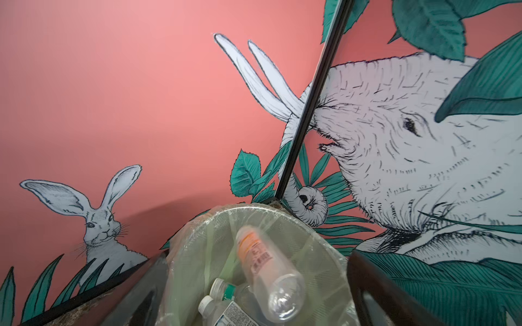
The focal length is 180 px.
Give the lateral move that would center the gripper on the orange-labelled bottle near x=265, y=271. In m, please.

0.017 meters right

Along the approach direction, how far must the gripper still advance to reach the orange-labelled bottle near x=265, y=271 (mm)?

110 millimeters

